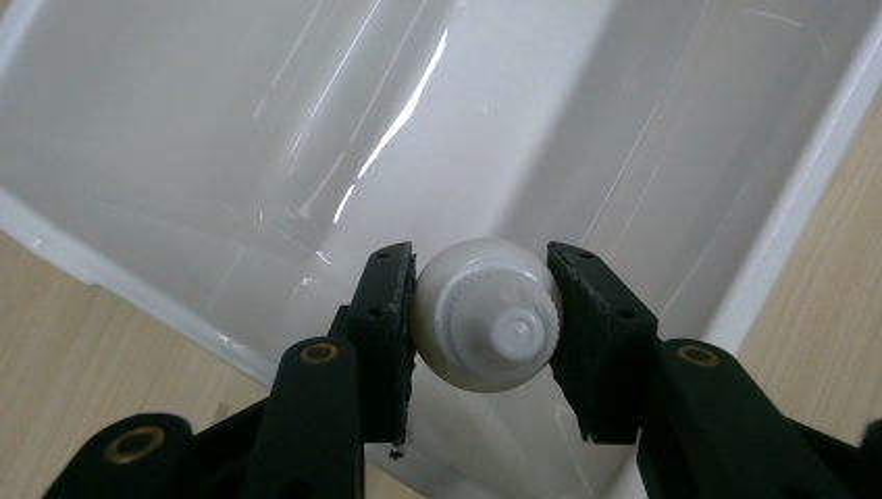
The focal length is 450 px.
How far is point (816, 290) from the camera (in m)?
0.212
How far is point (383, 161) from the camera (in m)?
0.228
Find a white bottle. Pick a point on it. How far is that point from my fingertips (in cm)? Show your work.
Where the fingertips would meet: pixel (482, 275), depth ≈ 11.2 cm
White bottle: pixel (487, 314), depth ≈ 8.3 cm
Ahead = object depth - fingertip depth = 8.3 - 11.2 = -2.9 cm
Right of the fingertips ≈ -0.2 cm
Down from the fingertips ≈ 0.6 cm
Distance = √(ahead² + right² + down²) = √((-2.9)² + (-0.2)² + 0.6²) = 3.0 cm
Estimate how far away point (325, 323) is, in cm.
22.5
